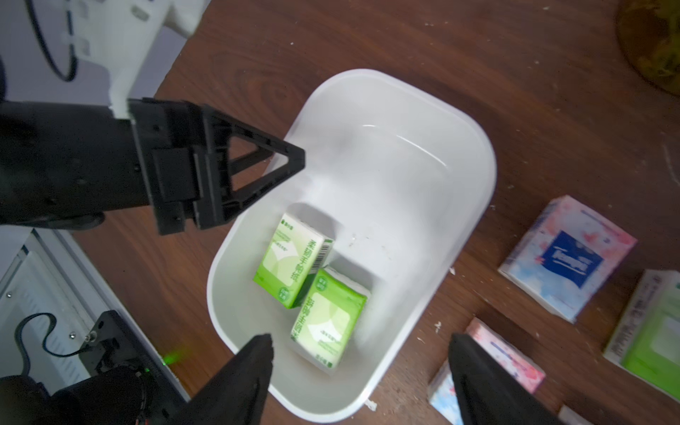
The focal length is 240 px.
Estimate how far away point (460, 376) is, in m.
0.09
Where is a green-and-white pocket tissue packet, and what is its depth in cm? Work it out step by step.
Position in the image: (336, 298)
Endpoints: (301, 307), (352, 331)
Apparent span = √((352 - 301)² + (331 - 307)²) = 56 px
Physical span ≈ 5.1 cm
Depth = focal length × physical span / apparent span = 240 × 5.1 / 56 = 21.9 cm
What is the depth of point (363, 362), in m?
0.23
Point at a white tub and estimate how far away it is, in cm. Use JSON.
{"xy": [395, 183], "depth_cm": 24.7}
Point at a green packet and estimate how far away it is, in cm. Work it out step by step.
Position in the image: (298, 250)
Endpoints: (272, 295), (310, 226)
Apparent span = √((310 - 272)² + (295 - 226)²) = 79 px
Physical span ≈ 7.3 cm
Depth = focal length × physical span / apparent span = 240 × 7.3 / 79 = 22.2 cm
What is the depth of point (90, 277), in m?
0.34
